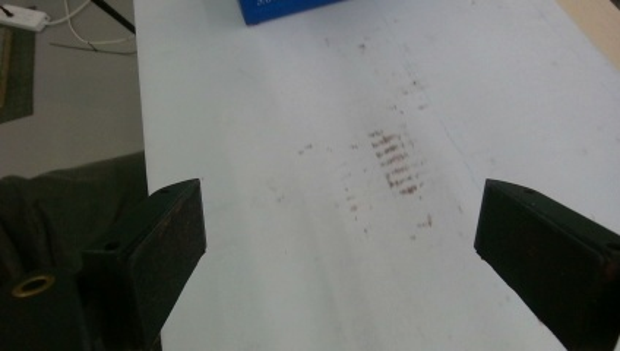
Input: closer one? the point at (354, 129) / the point at (28, 22)
1) the point at (354, 129)
2) the point at (28, 22)
Output: 1
Input: What's the camera depth reading for the point at (66, 189)?
1) 4.0 centimeters
2) 19.2 centimeters
3) 8.8 centimeters
4) 42.0 centimeters
Output: 4
Input: which of the point at (464, 231) and the point at (100, 323) does the camera see from farther away
1) the point at (100, 323)
2) the point at (464, 231)
Output: 2
Input: Of the point at (107, 152) and the point at (486, 274), which sits deeper in the scene?
1) the point at (107, 152)
2) the point at (486, 274)
Output: 1
Input: How far is the point at (107, 152) to the point at (28, 22)?
1) 79.8 centimeters
2) 119.9 centimeters
Output: 1
